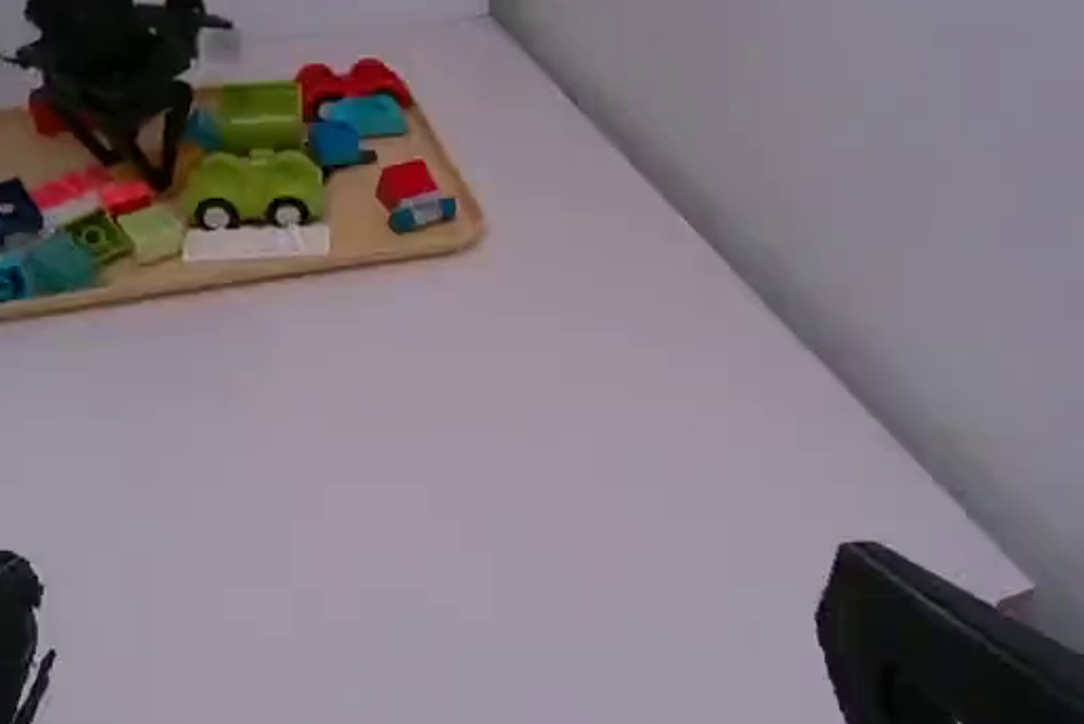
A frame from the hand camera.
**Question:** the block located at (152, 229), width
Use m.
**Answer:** About 0.033 m, judging by the image.

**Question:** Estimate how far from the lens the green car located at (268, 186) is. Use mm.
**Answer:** Estimated at 574 mm.

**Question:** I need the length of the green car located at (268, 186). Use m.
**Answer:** Probably 0.098 m.

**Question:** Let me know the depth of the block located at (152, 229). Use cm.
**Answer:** 53.9 cm, roughly.

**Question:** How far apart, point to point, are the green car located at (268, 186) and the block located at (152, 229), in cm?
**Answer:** About 8.4 cm.

